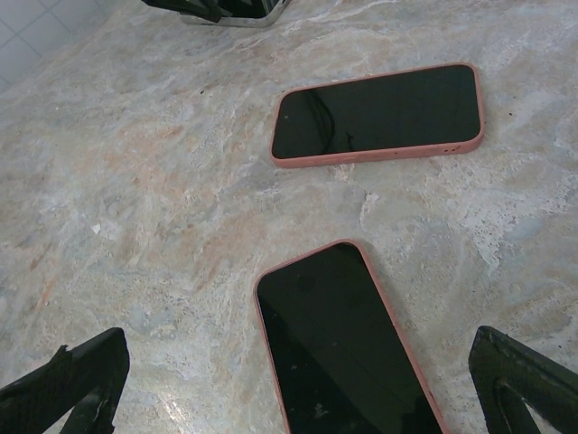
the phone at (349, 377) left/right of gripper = right
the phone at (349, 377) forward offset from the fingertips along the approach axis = 6 cm
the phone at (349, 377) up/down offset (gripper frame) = down: 8 cm
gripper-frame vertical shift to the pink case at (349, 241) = down: 4 cm
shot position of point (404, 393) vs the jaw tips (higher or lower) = lower
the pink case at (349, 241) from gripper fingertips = 13 cm
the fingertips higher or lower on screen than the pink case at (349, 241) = lower
